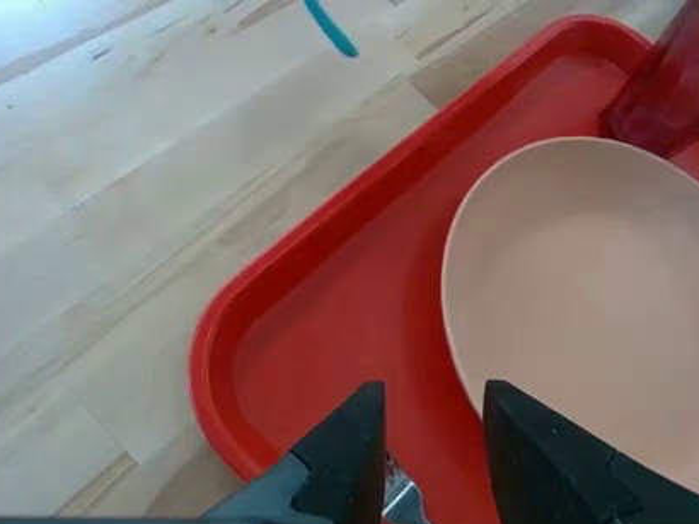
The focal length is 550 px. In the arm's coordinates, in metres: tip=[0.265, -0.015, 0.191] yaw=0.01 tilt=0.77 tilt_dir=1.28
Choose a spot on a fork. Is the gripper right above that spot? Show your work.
Fork: pixel (404, 509)
Spot straight below the gripper: (306, 488)
Gap right in the image ≈ 0.053 m
Gap up in the image ≈ -0.011 m
Image right, in the arm's axes = (cos(yaw), sin(yaw)) = (cos(0.01), sin(0.01)) = (1.000, 0.010)
Image up, in the arm's axes = (-sin(yaw), cos(yaw)) = (-0.010, 1.000)
Move = gap right * image right + gap up * image up = 0.053 * (1.000, 0.010) + (-0.011) * (-0.010, 1.000) = (0.053, -0.010) m
New position = tip + move = (0.265, -0.015) + (0.053, -0.010) = (0.318, -0.025) m
Length of the move = sqrt(0.053^2 + (-0.010)^2) = 0.054 m
Lined up (within 0.02 m)? 0.054 >= 0.02, so no
